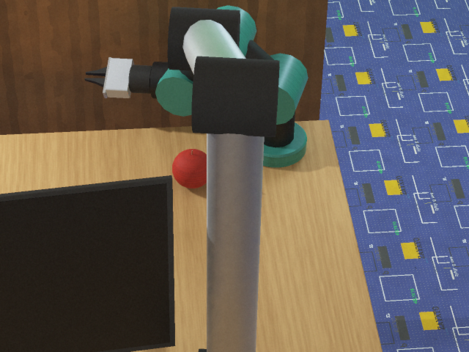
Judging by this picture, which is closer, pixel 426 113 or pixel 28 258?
pixel 28 258

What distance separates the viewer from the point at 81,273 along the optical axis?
84.47 inches

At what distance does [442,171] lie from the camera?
4190 mm

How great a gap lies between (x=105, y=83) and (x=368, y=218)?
1.339 m

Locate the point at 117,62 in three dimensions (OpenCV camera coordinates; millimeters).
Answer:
(-249, -241, 2922)

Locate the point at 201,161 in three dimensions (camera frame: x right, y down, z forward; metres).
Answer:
(-0.066, -0.029, 2.775)

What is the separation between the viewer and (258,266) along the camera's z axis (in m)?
2.054

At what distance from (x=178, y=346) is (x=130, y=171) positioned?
1.622 ft

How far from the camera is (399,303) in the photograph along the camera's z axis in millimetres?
3769

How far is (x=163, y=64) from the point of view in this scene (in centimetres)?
289.3

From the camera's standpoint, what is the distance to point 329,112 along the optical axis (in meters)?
4.397

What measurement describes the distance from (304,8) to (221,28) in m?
0.875

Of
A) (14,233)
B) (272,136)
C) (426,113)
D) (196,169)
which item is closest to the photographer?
(272,136)

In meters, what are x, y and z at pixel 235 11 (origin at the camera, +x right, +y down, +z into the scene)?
(0.002, -0.267, 2.225)

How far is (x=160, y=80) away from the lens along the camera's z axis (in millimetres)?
2861

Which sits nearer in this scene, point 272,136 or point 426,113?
point 272,136

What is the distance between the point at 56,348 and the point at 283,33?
106.8 cm

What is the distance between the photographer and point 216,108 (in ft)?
5.858

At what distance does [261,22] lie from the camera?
3012 millimetres

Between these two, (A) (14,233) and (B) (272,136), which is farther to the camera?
(A) (14,233)

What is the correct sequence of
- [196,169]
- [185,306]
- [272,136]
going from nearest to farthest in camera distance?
1. [272,136]
2. [185,306]
3. [196,169]

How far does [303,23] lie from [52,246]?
43.86 inches

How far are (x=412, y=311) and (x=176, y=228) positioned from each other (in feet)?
3.981
